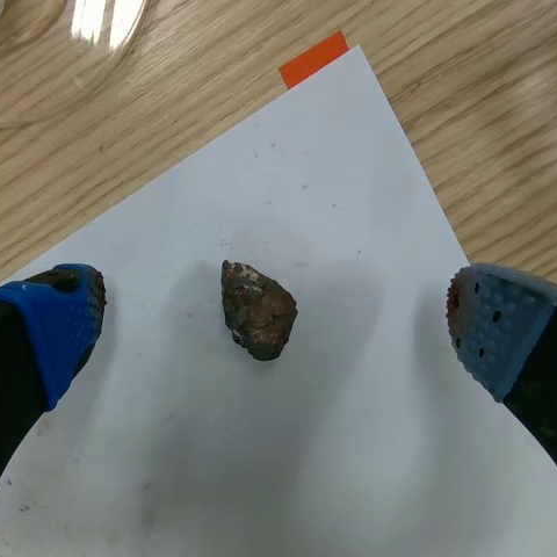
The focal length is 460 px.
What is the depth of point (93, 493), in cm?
13.9
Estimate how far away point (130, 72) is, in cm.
11.6
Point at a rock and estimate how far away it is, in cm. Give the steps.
Pixel: (258, 309)
Opposite edges: (222, 294), (289, 333)
Apparent size = sqrt((289 - 222)^2 + (333 - 294)^2) = 78 px
Actual size: about 2.0 cm
Distance from the camera = focal length * actual size / apparent size = 460 * 2.0 / 78 = 11.8 cm
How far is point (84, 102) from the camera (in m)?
0.117
